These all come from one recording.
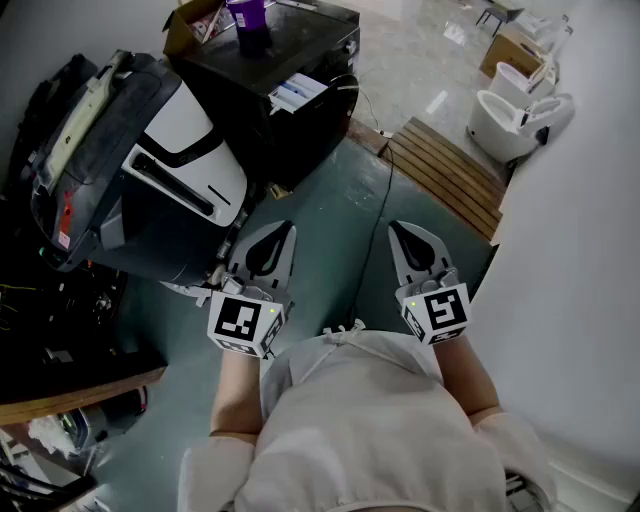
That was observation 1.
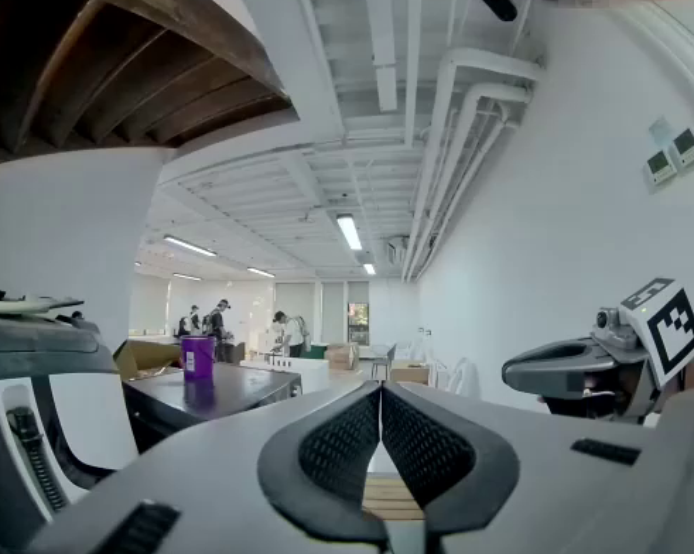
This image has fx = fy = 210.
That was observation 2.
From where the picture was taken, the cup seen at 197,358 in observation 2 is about 0.84 m away.
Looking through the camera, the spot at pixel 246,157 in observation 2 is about 1.59 m away.
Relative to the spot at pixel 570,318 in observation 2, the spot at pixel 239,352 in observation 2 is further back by 3.87 m.
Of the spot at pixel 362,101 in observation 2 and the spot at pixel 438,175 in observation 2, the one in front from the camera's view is the spot at pixel 362,101 in observation 2.
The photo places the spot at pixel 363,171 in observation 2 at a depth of 2.10 m.
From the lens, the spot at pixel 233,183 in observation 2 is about 2.31 m away.
